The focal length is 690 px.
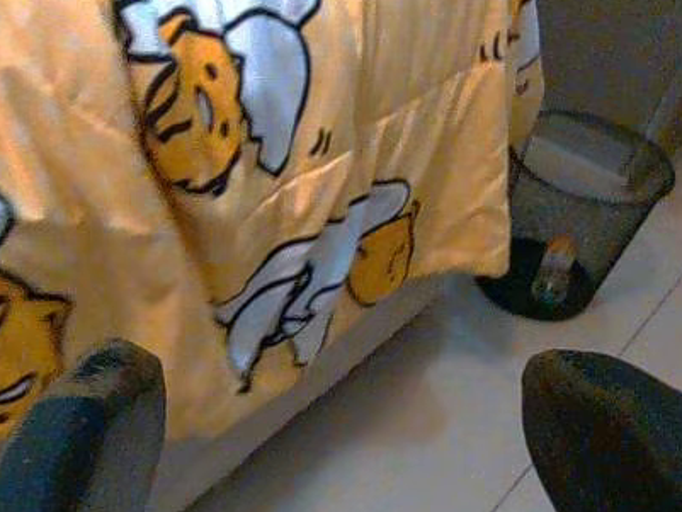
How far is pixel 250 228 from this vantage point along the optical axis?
1.803 ft

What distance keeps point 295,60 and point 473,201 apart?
1.110ft

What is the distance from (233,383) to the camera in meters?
0.59

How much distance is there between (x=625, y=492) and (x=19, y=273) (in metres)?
0.40

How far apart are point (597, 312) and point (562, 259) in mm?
144

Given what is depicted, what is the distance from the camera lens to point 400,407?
0.98 metres

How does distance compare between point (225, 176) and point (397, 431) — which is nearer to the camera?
point (225, 176)

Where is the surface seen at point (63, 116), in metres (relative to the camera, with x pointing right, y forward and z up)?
(-0.164, 0.406, 0.082)

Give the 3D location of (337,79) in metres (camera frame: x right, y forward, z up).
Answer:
(-0.004, 0.588, 0.145)

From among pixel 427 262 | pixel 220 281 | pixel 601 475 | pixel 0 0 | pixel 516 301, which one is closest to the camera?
pixel 601 475

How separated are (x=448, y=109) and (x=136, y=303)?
16.24 inches

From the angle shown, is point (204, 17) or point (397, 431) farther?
point (397, 431)

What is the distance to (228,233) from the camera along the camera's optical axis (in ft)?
1.69

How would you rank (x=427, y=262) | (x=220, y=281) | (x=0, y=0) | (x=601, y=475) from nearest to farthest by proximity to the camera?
(x=601, y=475) < (x=0, y=0) < (x=220, y=281) < (x=427, y=262)

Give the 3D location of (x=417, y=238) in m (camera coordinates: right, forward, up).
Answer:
(0.087, 0.820, 0.019)

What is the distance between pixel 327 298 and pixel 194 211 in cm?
22.9

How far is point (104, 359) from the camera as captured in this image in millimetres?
93

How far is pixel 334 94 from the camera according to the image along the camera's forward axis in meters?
0.59

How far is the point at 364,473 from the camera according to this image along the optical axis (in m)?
0.90

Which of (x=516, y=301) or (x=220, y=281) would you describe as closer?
(x=220, y=281)

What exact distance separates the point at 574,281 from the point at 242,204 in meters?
0.76

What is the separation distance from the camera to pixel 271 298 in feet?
2.01

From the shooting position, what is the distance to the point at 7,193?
39.3 cm
